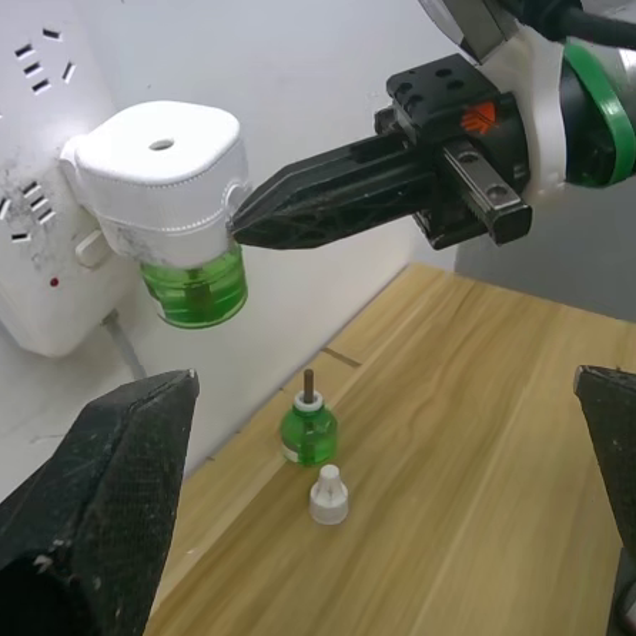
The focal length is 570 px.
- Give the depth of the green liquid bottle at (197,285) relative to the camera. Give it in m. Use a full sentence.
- Measured from the camera, the green liquid bottle at (197,285) is 0.227 m away.
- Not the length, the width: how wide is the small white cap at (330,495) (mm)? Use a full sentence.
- The small white cap at (330,495) is approximately 27 mm in width.
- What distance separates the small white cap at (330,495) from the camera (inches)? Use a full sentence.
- The z-distance from the camera to the small white cap at (330,495) is 15.0 in.
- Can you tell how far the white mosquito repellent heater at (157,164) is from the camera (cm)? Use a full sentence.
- In this image, the depth of the white mosquito repellent heater at (157,164) is roughly 19.7 cm.
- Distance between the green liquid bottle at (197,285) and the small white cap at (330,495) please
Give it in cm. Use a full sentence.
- The estimated distance from the small white cap at (330,495) to the green liquid bottle at (197,285) is 20.6 cm.
